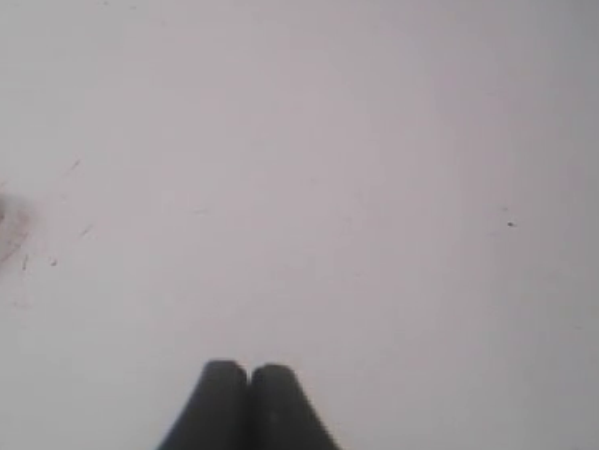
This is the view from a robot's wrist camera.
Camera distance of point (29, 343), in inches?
Estimated at 13.5in.
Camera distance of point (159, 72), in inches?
Estimated at 21.7in.
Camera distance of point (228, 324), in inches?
Estimated at 13.9in.
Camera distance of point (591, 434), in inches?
Estimated at 12.2in.
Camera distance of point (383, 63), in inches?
Estimated at 22.1in.
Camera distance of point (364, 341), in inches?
Estimated at 13.6in.
